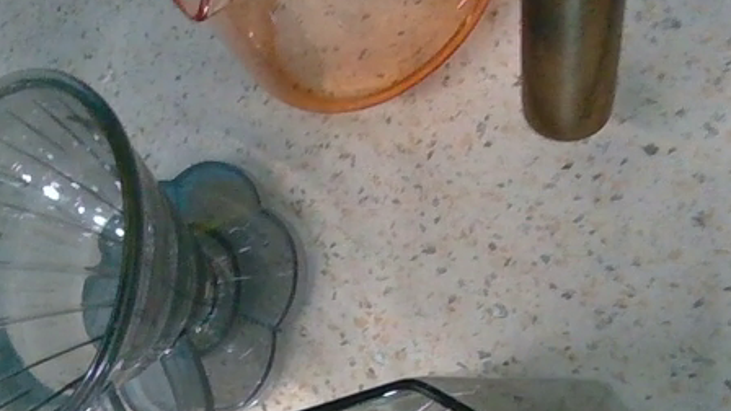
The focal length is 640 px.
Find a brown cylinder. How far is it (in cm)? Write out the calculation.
Position in the image: (570, 8)
Edges: (521, 17), (624, 17)
Size in pixels = 624 - 521 = 103 px
Physical size ≈ 2.1 cm
Distance from the camera = focal length * physical size / size in pixels = 640 * 2.1 / 103 = 13.0 cm
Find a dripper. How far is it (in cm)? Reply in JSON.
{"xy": [33, 269], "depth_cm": 20.9}
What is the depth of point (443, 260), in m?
0.202
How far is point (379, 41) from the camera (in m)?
0.223
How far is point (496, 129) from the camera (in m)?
0.199
